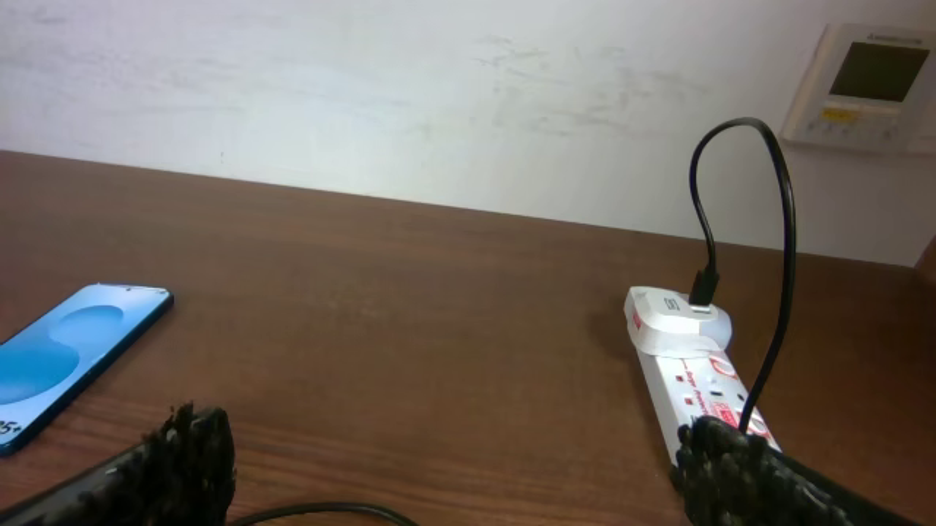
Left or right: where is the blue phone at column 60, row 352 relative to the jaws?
Left.
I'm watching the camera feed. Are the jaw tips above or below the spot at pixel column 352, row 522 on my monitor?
Above.
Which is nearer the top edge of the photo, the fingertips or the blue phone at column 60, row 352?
The blue phone at column 60, row 352.
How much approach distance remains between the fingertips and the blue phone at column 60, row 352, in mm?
About 190 millimetres.
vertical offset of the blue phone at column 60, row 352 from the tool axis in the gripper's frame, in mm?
117 millimetres down.
